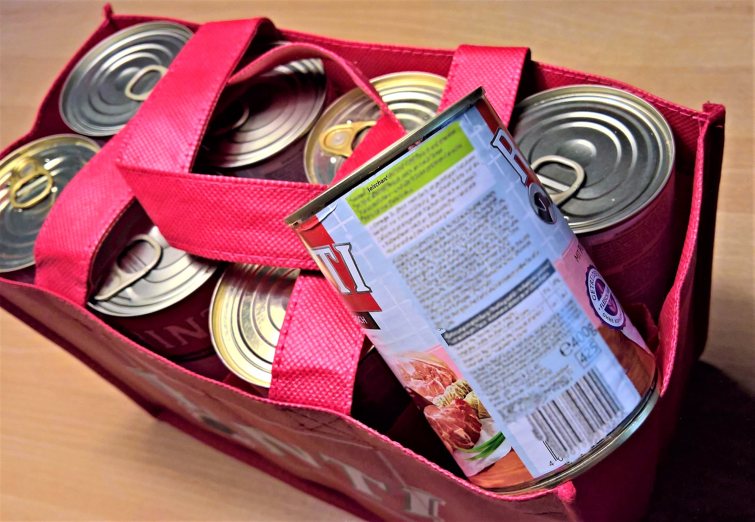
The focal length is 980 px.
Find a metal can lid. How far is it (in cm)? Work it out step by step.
Pixel: (599, 149)
Edge pixels: (525, 99), (658, 194)
Apparent span = sqrt((658 - 525)^2 + (194 - 99)^2) = 163 px
Physical span ≈ 6.5 cm
Depth = focal length * physical span / apparent span = 980 * 6.5 / 163 = 39.1 cm
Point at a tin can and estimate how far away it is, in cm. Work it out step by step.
Pixel: (482, 302)
Edge pixels: (380, 154), (594, 462)
Apparent span = sqrt((594 - 380)^2 + (462 - 154)^2) = 375 px
Physical span ≈ 12.7 cm
Depth = focal length * physical span / apparent span = 980 * 12.7 / 375 = 33.2 cm
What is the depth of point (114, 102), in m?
0.493
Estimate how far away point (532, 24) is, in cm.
59.0
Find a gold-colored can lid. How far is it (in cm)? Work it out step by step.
Pixel: (365, 115)
Edge pixels: (304, 158), (442, 76)
Apparent span = sqrt((442 - 304)^2 + (158 - 76)^2) = 161 px
Physical span ≈ 7.0 cm
Depth = focal length * physical span / apparent span = 980 * 7.0 / 161 = 42.6 cm
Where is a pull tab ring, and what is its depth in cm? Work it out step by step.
Pixel: (127, 277)
Edge pixels: (99, 300), (156, 241)
Apparent span = sqrt((156 - 99)^2 + (300 - 241)^2) = 82 px
Physical span ≈ 3.7 cm
Depth = focal length * physical span / apparent span = 980 * 3.7 / 82 = 44.2 cm
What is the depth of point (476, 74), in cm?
40.7
